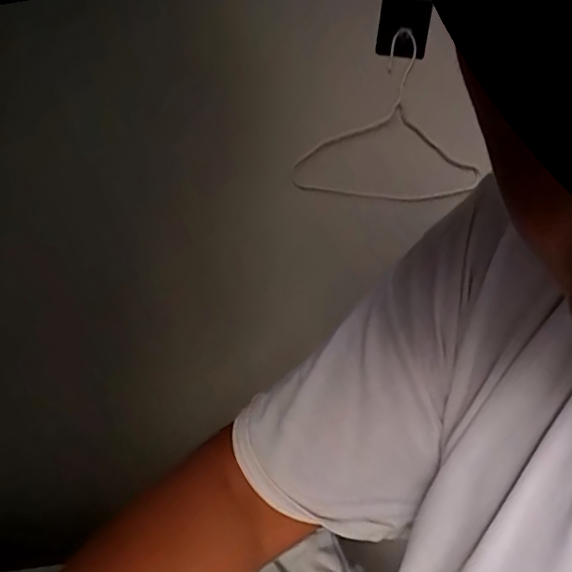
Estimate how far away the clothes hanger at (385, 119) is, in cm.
69.3
